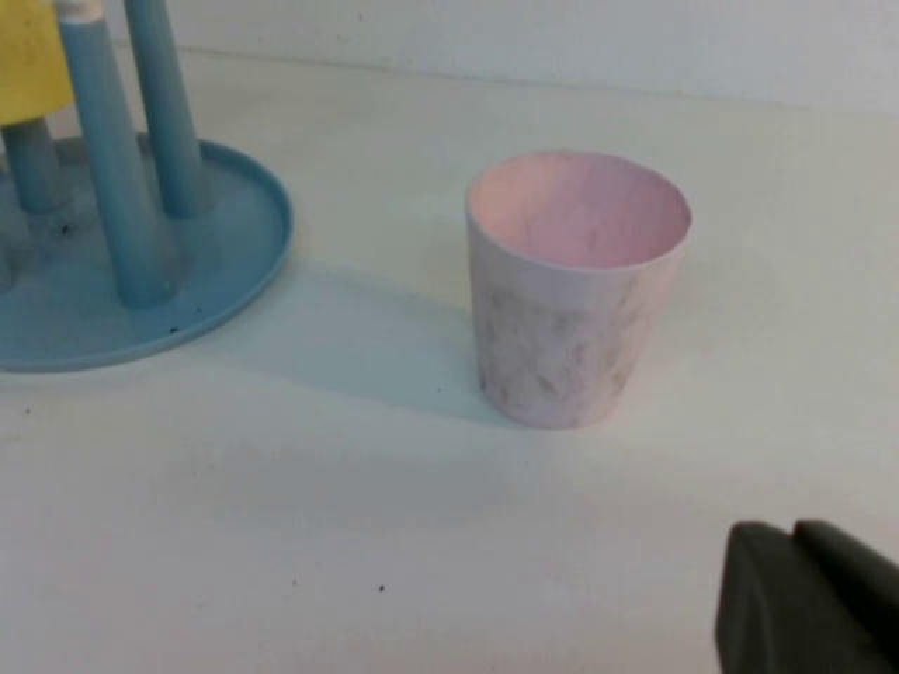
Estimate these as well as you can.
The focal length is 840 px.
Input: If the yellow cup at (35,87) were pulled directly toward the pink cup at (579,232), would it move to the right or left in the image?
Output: right
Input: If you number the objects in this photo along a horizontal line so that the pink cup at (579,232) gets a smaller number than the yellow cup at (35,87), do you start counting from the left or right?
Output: right
